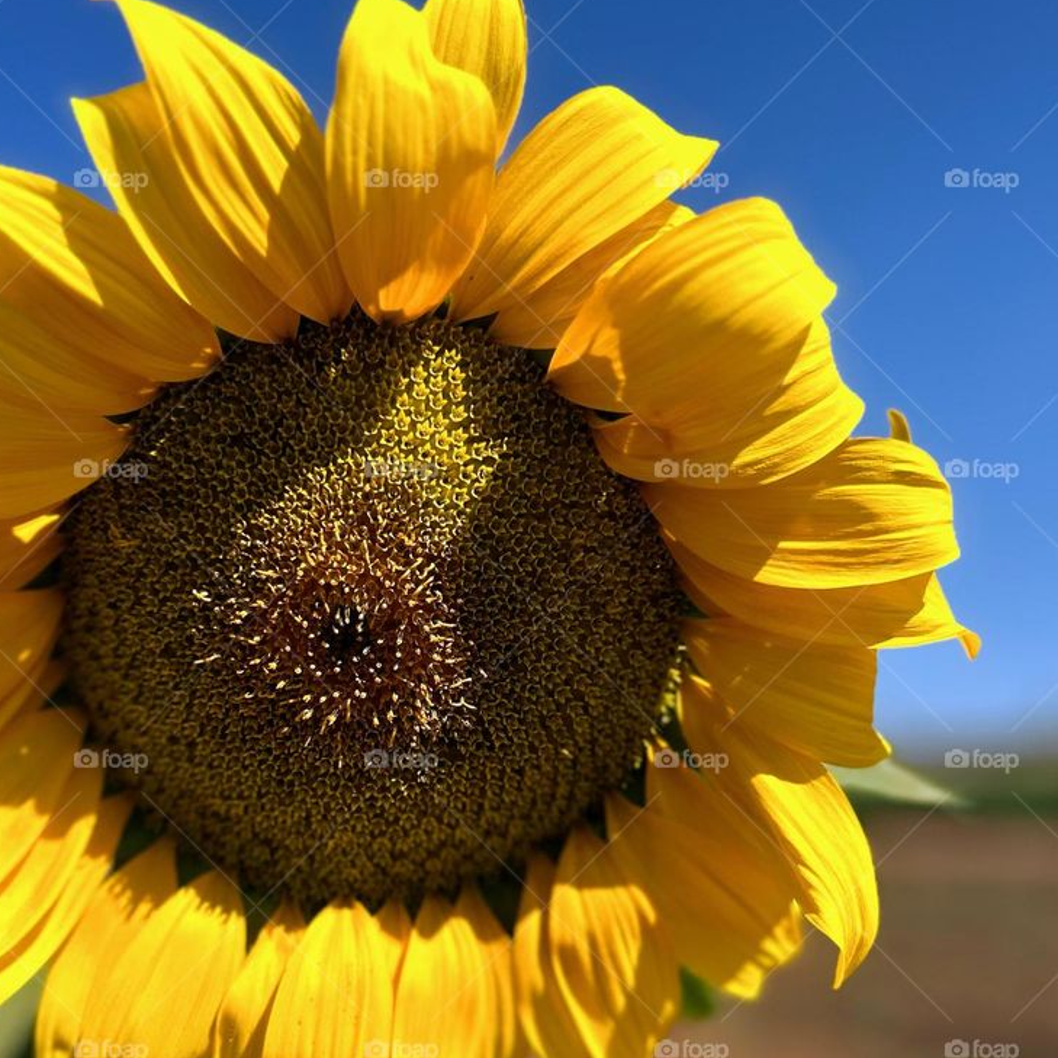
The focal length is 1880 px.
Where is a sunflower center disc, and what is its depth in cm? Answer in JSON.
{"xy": [370, 610], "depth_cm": 34.6}
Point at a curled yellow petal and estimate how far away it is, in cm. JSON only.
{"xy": [404, 161], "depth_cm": 29.8}
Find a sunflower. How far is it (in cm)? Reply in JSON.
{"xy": [351, 597], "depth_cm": 34.3}
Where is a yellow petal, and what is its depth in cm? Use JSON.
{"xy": [13, 280], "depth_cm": 30.8}
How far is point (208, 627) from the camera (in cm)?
34.7
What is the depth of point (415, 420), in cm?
33.4
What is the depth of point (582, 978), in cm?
35.5
